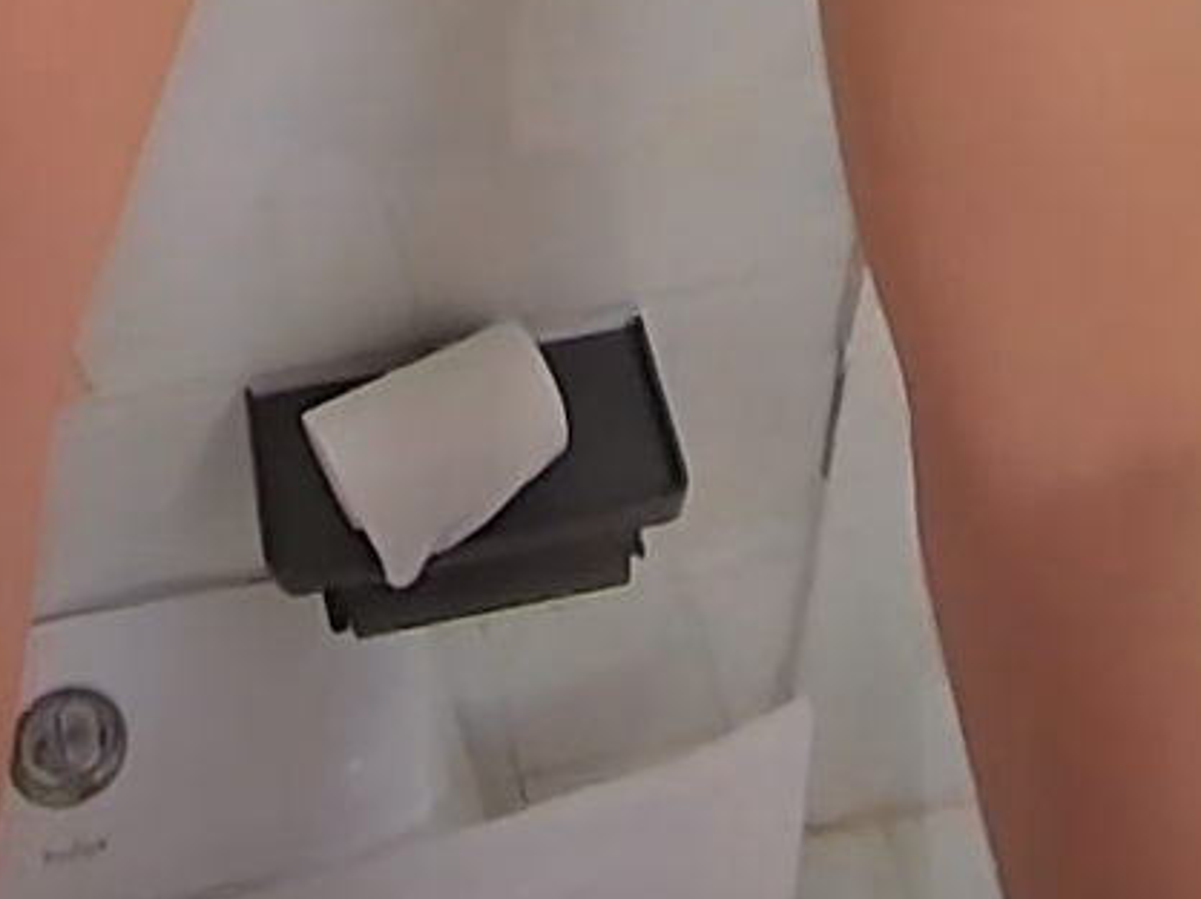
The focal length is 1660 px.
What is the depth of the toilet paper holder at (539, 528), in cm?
71.6
